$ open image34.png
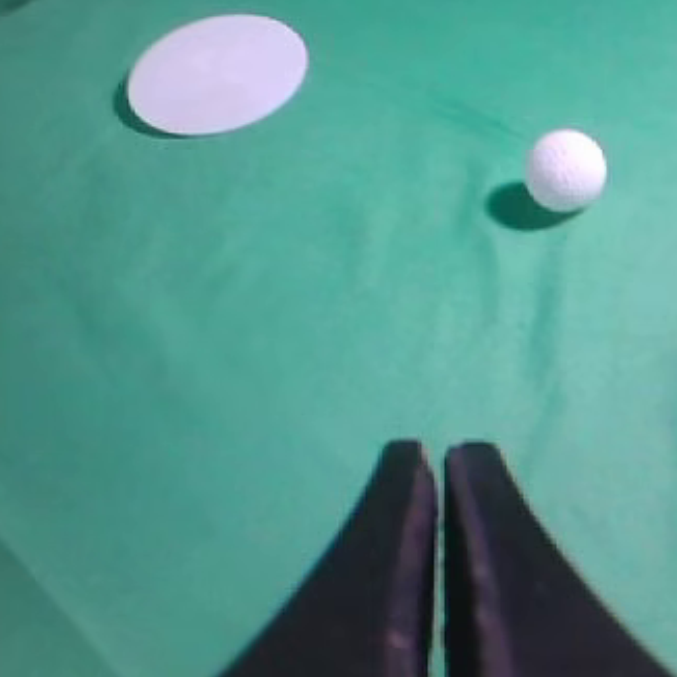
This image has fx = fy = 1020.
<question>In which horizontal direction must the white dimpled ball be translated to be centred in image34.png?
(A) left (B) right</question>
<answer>A</answer>
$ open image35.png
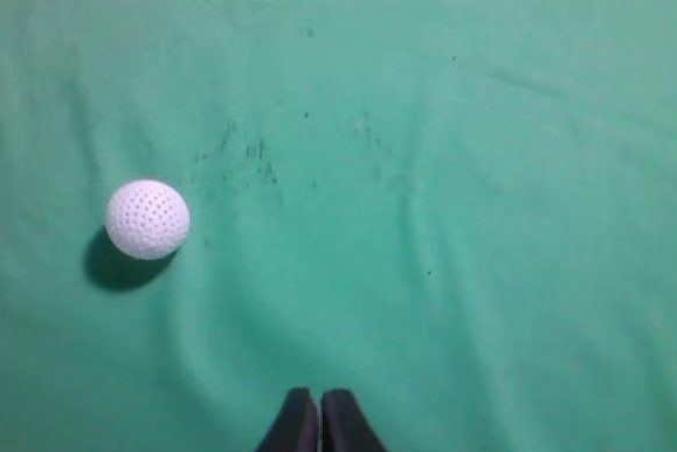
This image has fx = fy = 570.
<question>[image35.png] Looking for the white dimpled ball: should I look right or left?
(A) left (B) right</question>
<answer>A</answer>
